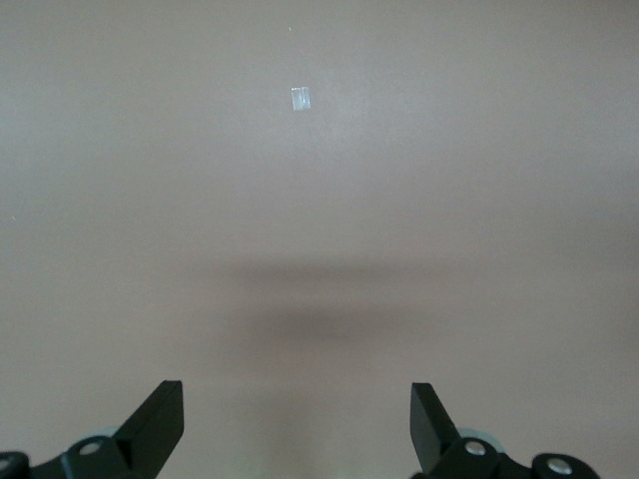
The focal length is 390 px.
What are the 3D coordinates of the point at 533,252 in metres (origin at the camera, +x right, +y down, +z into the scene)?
(0.311, 0.013, 0.567)

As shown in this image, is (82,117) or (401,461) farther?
(401,461)

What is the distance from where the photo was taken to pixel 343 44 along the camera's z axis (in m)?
0.525

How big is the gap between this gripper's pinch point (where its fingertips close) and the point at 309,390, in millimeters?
486

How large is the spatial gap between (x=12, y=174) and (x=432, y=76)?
2.071ft

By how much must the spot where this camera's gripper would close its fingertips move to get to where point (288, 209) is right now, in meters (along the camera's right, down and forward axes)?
(-0.040, -0.113, 0.405)

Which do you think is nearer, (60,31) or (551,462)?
(551,462)

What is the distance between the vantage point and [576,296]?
575 mm

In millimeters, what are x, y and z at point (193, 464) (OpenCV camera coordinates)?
(-220, 375, 652)

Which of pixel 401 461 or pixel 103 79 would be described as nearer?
pixel 103 79

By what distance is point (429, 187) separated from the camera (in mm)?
556

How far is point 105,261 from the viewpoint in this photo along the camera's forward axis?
594 mm

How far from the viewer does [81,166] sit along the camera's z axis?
1.869ft

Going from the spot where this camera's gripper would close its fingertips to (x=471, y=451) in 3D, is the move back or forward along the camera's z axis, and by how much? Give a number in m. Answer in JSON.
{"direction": "back", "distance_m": 0.062}

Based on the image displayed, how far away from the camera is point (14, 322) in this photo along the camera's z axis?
24.29 inches

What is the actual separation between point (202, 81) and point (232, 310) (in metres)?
0.339

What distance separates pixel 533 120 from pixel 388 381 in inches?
17.32

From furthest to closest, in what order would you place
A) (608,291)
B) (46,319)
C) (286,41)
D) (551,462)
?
(46,319) → (608,291) → (286,41) → (551,462)

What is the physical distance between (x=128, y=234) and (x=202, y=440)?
361 millimetres

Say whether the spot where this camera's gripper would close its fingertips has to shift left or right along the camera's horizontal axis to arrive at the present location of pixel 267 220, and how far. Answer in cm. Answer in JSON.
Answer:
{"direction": "left", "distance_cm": 7.2}

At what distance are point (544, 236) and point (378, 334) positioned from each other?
0.284 m

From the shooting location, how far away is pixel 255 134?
1.811 feet

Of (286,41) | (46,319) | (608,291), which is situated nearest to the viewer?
(286,41)

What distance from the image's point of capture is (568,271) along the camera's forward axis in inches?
22.42

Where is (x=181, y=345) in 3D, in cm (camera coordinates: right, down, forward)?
(-22.5, 16.2, 61.3)

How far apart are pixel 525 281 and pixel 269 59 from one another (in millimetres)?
492

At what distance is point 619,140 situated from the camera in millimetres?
533
